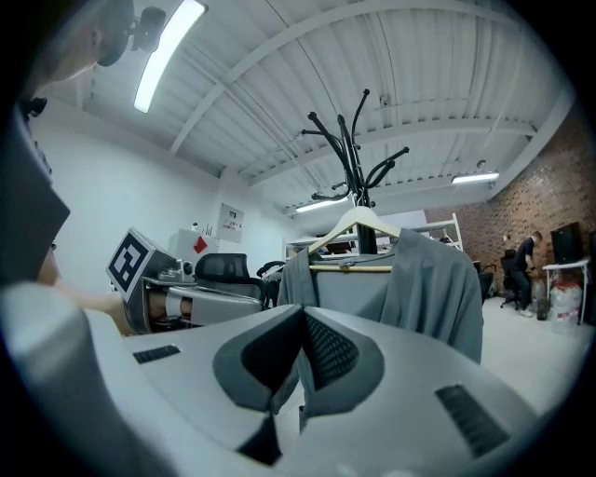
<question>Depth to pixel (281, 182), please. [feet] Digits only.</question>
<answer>8.8</answer>
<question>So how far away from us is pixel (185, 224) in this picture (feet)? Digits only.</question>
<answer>5.4</answer>
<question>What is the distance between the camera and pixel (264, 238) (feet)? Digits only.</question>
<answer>9.1</answer>
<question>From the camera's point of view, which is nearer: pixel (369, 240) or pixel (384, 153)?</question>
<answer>pixel (369, 240)</answer>
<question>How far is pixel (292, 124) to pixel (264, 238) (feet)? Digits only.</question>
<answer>6.7</answer>
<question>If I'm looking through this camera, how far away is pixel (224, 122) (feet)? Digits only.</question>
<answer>4.4</answer>
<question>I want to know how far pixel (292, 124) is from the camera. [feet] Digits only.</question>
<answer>4.9</answer>
